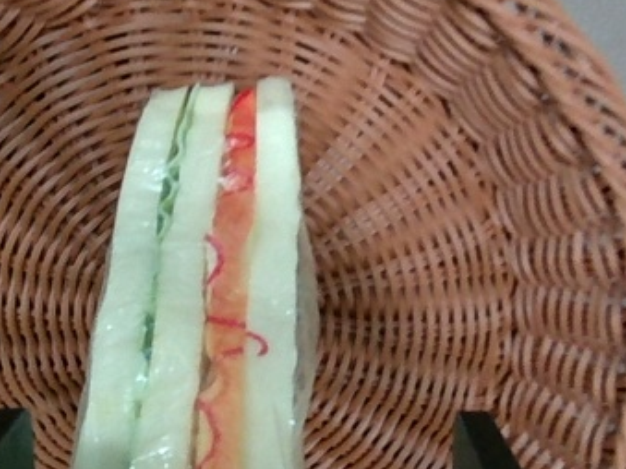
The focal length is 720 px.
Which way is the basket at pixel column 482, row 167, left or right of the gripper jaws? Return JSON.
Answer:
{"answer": "right"}
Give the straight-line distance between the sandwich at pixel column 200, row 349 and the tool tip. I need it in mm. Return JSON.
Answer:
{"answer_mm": 20}
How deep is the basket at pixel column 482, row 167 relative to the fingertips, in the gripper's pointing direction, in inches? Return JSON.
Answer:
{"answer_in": 3.6}
